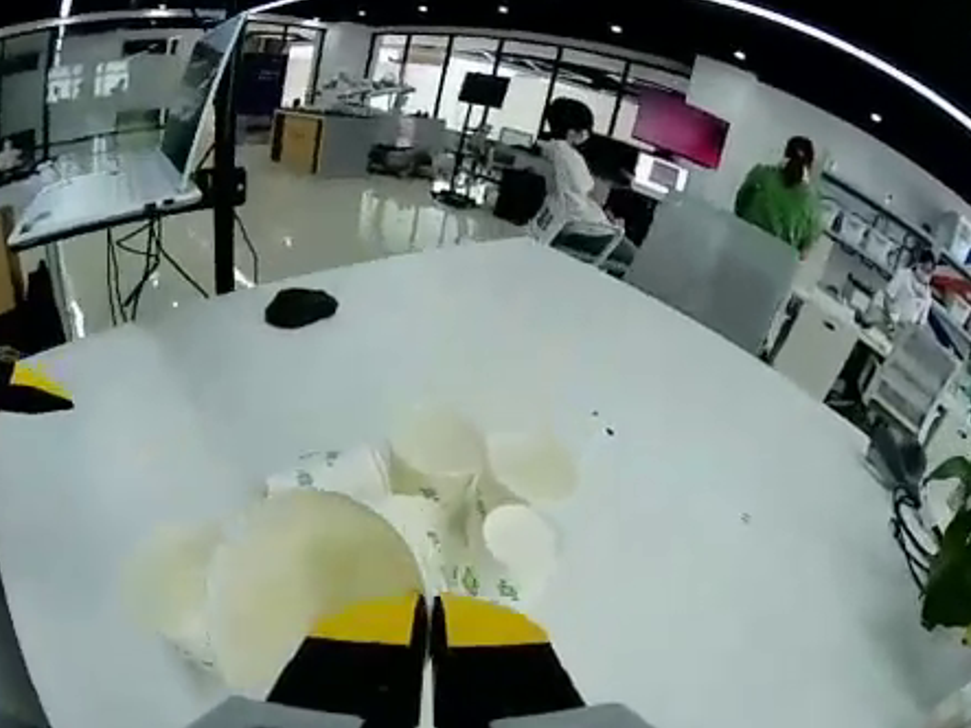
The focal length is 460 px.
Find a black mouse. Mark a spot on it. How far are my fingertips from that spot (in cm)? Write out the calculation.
Where the fingertips would meet: pixel (463, 563), depth: about 12.8 cm
Black mouse: pixel (294, 310), depth: about 58.3 cm
Ahead = object depth - fingertip depth = 58.3 - 12.8 = 45.5 cm
Right of the fingertips: about -18.0 cm
Down from the fingertips: about -13.9 cm
Straight-line distance = sqrt(ahead^2 + right^2 + down^2) = sqrt(45.5^2 + (-18.0)^2 + (-13.9)^2) = 50.9 cm
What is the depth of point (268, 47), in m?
4.70
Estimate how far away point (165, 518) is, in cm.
31.4
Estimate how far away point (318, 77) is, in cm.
519.4
